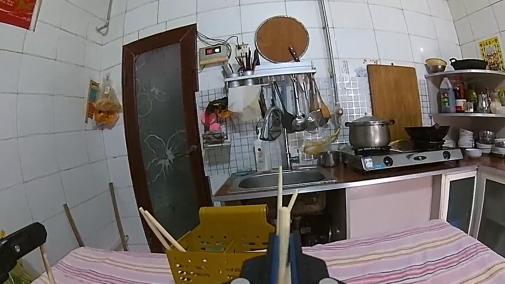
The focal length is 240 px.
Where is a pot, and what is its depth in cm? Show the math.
Pixel: (368, 132)
Edge pixels: (369, 115), (371, 148)
Apparent size = sqrt((371 - 369)^2 + (148 - 115)^2) = 33 px
True size ≈ 17.7 cm
Depth = focal length * true size / apparent size = 240 * 17.7 / 33 = 128.7 cm
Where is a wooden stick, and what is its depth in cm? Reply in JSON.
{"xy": [119, 225], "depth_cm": 162.5}
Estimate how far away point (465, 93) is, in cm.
136.7
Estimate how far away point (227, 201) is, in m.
1.08
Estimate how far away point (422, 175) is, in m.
1.07
